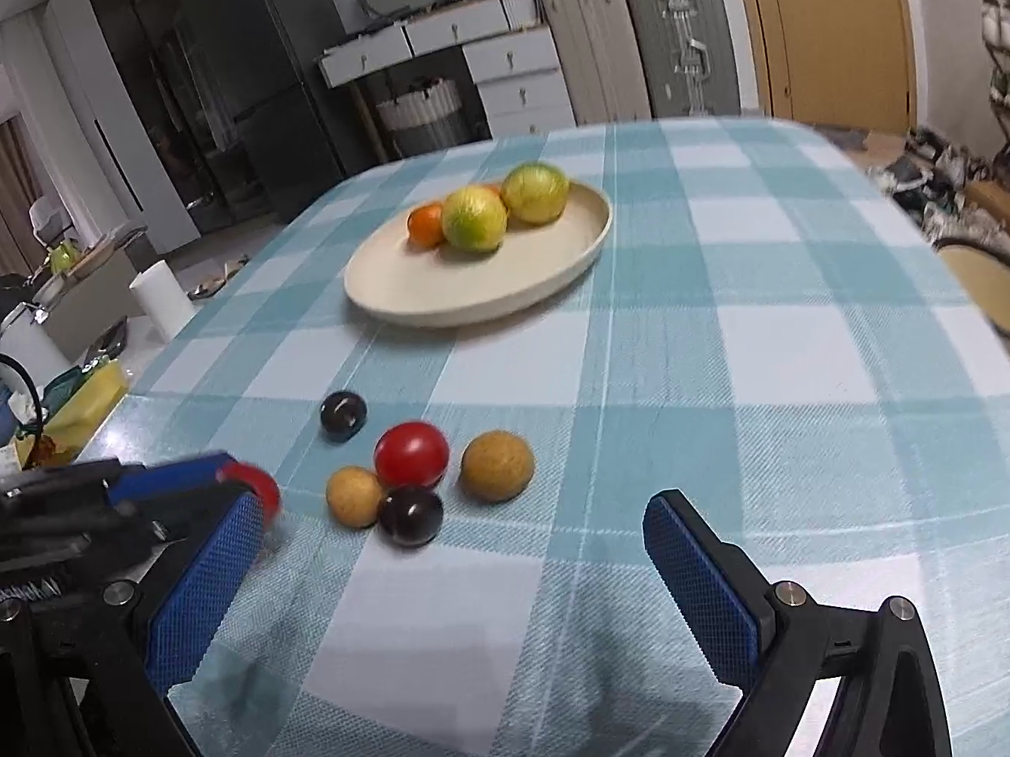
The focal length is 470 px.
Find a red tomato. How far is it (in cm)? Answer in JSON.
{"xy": [413, 452], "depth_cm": 18.7}
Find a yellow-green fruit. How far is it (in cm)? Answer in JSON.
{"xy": [535, 191], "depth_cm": 32.3}
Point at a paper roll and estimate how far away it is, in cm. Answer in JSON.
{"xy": [158, 289], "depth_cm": 62.2}
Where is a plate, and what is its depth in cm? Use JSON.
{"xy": [400, 283], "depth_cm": 34.6}
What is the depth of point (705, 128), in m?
0.447
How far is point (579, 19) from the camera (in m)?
1.254
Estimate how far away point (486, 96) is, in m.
1.602
